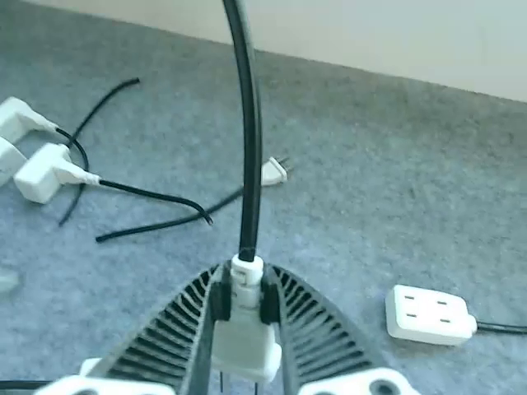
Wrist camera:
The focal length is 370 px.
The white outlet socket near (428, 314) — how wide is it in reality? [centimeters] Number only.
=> 3.3
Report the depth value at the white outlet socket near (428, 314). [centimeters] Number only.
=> 23.5
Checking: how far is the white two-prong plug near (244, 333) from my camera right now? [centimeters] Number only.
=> 12.7
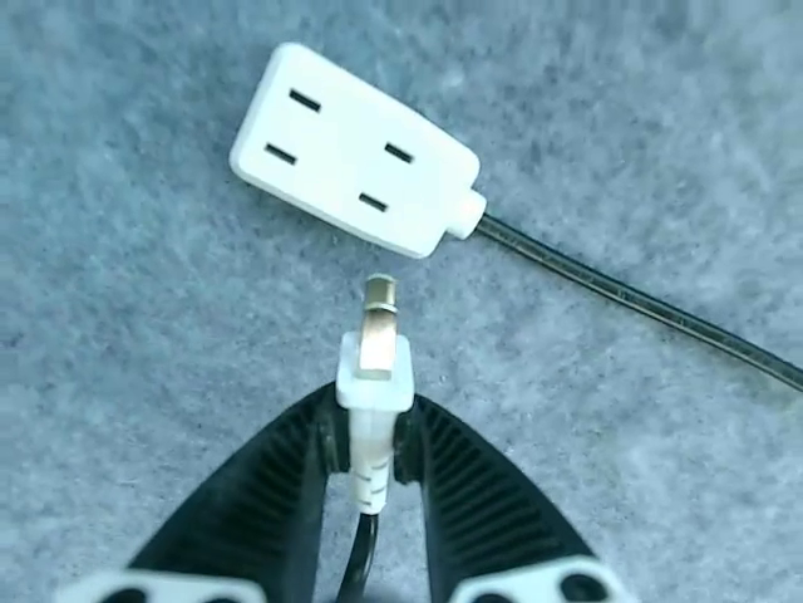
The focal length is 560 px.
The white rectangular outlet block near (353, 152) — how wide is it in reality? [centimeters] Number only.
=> 2.9
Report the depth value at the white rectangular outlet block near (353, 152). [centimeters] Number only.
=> 11.8
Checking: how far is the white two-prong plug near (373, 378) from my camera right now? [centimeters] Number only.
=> 11.4
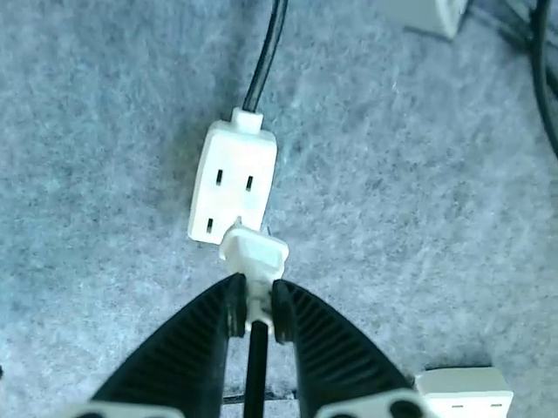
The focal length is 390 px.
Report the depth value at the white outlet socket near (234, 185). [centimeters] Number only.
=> 15.5
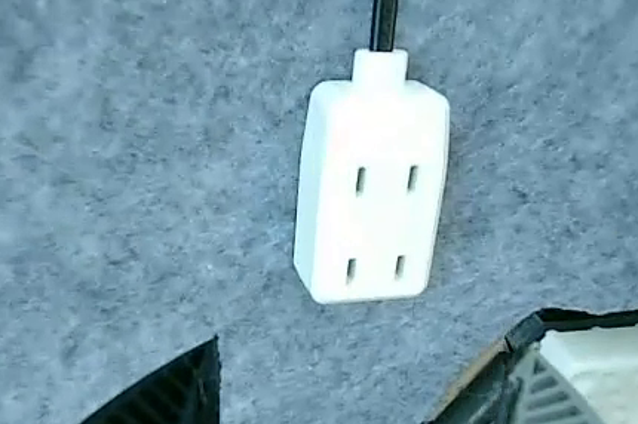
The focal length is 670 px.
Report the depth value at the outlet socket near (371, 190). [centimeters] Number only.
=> 14.5
